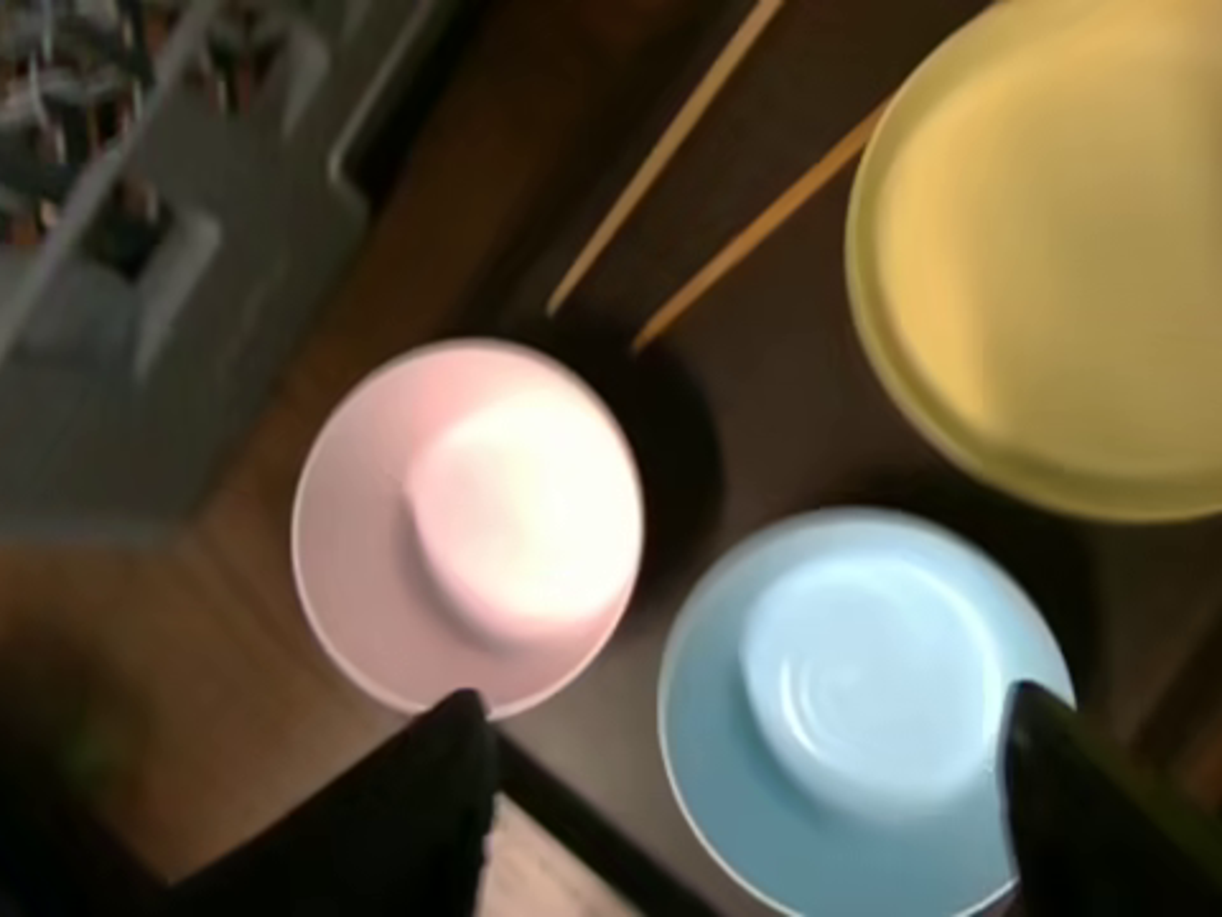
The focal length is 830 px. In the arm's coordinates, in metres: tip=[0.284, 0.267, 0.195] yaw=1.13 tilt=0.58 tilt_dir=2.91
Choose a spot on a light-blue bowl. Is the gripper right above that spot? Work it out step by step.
Light-blue bowl: at (859, 635)
Where the gripper would land: (809, 635)
Offset right in the image ≈ 0.017 m
Offset up in the image ≈ 0.000 m
Image right, in the arm's axes = (cos(yaw), sin(yaw)) = (cos(1.13), sin(1.13)) = (0.427, 0.904)
Image up, in the arm's axes = (-sin(yaw), cos(yaw)) = (-0.904, 0.427)
Move = offset right × image right + offset up × image up = 0.017 × (0.427, 0.904) + 0.000 × (-0.904, 0.427) = (0.007, 0.015) m
Target = tip + move = (0.284, 0.267) + (0.007, 0.015) = (0.291, 0.282) m
Length of the move = √(0.007² + 0.015²) = 0.017 m
Lined up (within 0.02 m)? 0.017 < 0.02, so yes
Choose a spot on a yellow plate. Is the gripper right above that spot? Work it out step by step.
Yellow plate: at (1149, 225)
Where the gripper would land: (809, 635)
Offset right in the image ≈ 0.120 m
Offset up in the image ≈ 0.141 m
Image right, in the arm's axes = (cos(yaw), sin(yaw)) = (cos(1.13), sin(1.13)) = (0.427, 0.904)
Image up, in the arm's axes = (-sin(yaw), cos(yaw)) = (-0.904, 0.427)
Move = offset right × image right + offset up × image up = 0.120 × (0.427, 0.904) + 0.141 × (-0.904, 0.427) = (-0.076, 0.169) m
Target = tip + move = (0.284, 0.267) + (-0.076, 0.169) = (0.208, 0.436) m
Length of the move = √((-0.076)² + 0.169²) = 0.185 m
Lined up (within 0.02 m)? 0.185 ≥ 0.02, so no
